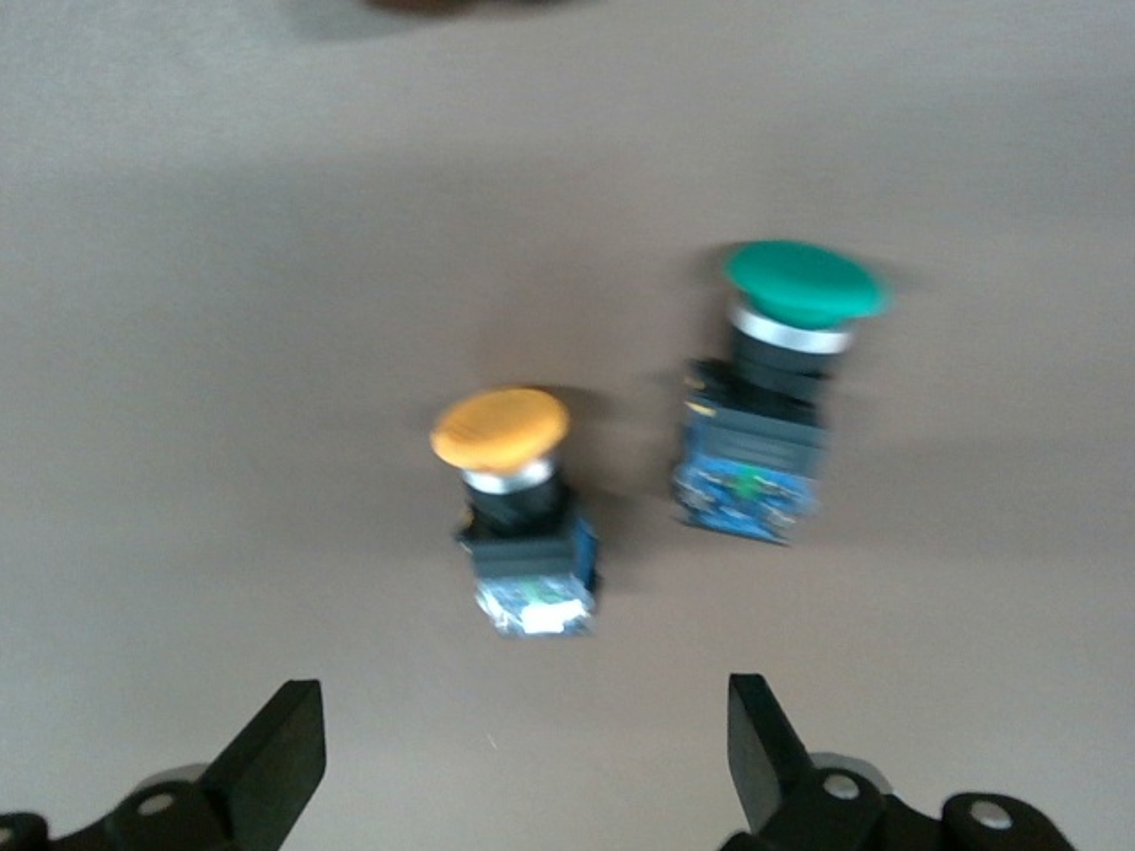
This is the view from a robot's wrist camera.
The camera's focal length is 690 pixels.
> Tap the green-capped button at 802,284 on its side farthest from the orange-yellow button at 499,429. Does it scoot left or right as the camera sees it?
Left.
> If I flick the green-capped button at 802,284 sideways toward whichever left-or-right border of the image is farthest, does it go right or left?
Left.
